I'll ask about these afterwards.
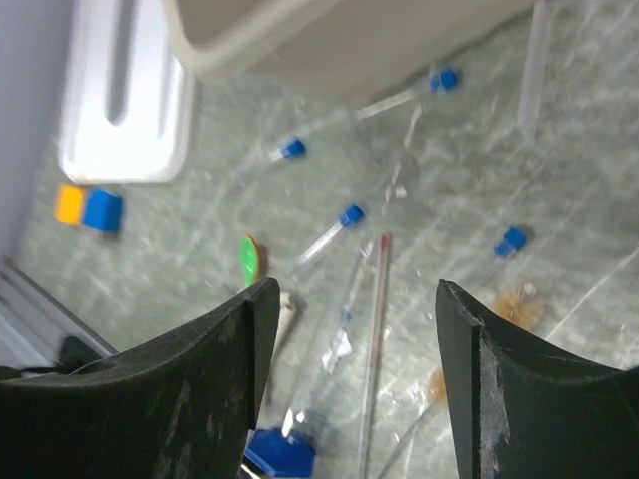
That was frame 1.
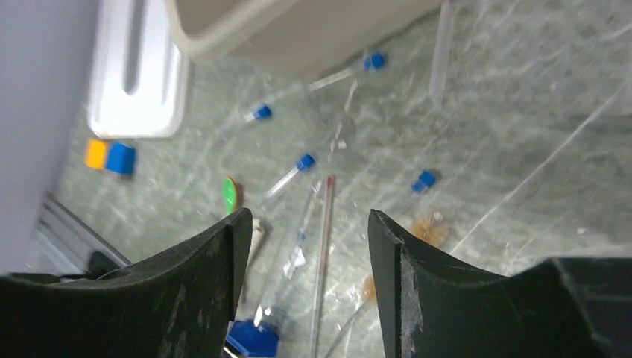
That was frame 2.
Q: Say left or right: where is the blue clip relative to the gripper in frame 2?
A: right
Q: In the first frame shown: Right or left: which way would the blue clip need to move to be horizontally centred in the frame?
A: left
